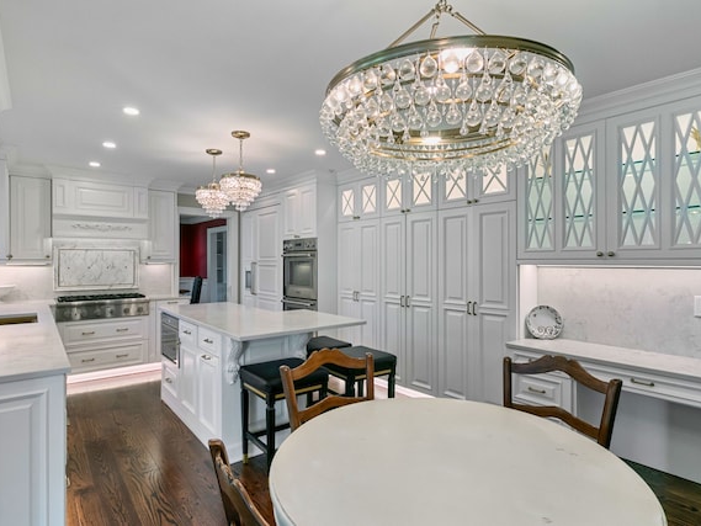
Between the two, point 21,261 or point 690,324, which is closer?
point 690,324

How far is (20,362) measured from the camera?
174cm

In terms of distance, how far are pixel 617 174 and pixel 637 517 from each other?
2.27m

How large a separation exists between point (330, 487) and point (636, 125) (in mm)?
2779

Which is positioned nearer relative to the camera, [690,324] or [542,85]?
[542,85]

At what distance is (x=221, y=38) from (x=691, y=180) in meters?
2.69

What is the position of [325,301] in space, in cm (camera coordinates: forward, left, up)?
(492, 29, -46)

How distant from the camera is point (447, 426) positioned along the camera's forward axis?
58.7 inches

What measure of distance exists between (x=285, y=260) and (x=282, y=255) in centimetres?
11

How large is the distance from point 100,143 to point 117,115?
98 centimetres

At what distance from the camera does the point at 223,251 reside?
27.6 feet

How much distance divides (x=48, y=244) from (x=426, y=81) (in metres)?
5.36

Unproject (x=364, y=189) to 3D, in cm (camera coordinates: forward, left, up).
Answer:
(463, -16, 84)

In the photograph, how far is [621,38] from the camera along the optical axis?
1981 millimetres

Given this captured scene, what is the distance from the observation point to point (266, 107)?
2.96 metres

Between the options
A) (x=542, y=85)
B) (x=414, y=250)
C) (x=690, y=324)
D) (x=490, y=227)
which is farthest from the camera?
(x=414, y=250)

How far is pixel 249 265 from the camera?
21.4 ft

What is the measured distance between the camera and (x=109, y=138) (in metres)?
3.75

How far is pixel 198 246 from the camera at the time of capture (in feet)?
30.5

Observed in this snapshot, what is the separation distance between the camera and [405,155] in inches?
71.4

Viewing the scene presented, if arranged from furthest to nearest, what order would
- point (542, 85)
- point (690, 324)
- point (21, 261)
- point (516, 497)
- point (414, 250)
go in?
point (21, 261) → point (414, 250) → point (690, 324) → point (542, 85) → point (516, 497)

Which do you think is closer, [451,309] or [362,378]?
[362,378]

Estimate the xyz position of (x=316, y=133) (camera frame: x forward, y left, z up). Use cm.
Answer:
(356, 30, 112)
